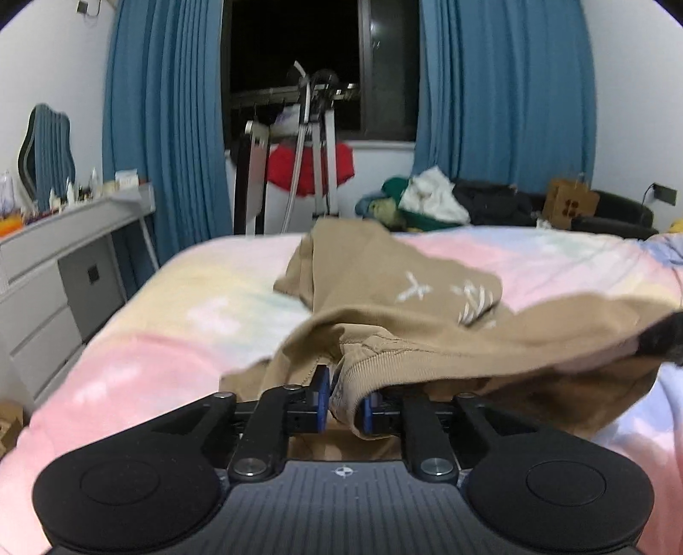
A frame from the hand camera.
- What is the distance between the camera and the pastel bedspread at <179, 308>? Report lengths in m. Leave out the unit.
= 0.37
- Which is the closer of the two, the spot at <316, 141> or the spot at <572, 205>?
= spot at <316, 141>
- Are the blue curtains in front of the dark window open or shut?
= Open
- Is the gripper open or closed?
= The gripper is mostly closed, with brown fabric between its fingers.
- How far are the spot at <316, 141> and the spot at <572, 205> from each other? Report lengths in m. Leave out the unit.
= 1.38
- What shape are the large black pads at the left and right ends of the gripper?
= Round
